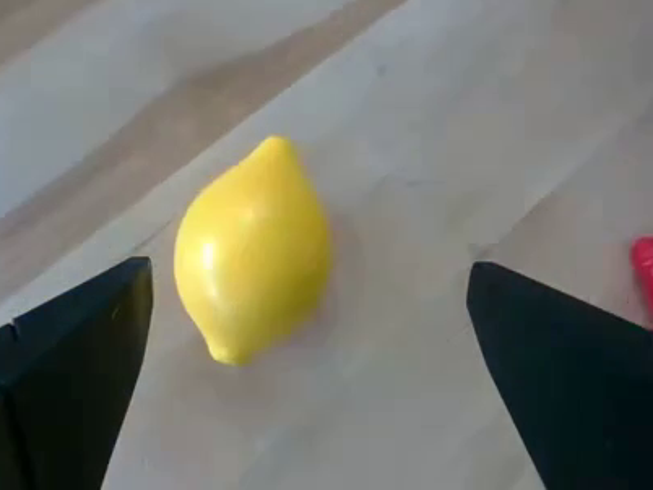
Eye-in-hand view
Estimate the distance from the camera to the yellow lemon.
Answer: 13.6 cm
Width of the yellow lemon please.
Answer: 4.5 cm
